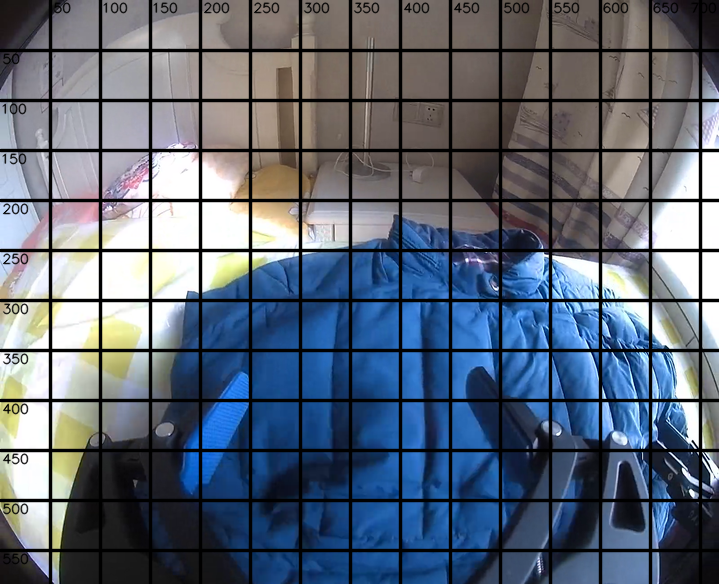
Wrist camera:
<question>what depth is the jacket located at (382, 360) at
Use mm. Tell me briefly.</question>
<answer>Close to 153mm.</answer>
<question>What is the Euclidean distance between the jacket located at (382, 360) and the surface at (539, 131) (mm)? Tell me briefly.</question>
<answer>Best guess: 795mm.</answer>
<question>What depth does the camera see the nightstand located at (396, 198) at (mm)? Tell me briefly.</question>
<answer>Estimated at 713mm.</answer>
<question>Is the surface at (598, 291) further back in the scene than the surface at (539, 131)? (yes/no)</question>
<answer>No.</answer>
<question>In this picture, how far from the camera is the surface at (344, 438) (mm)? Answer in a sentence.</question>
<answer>That's 124mm.</answer>
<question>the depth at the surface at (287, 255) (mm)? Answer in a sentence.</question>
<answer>I'd say 301mm.</answer>
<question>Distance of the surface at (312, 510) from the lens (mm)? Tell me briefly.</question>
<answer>Depth: 99mm.</answer>
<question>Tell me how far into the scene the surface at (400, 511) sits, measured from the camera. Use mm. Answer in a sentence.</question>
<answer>The depth is 102mm.</answer>
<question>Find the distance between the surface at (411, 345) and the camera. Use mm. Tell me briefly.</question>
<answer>162mm.</answer>
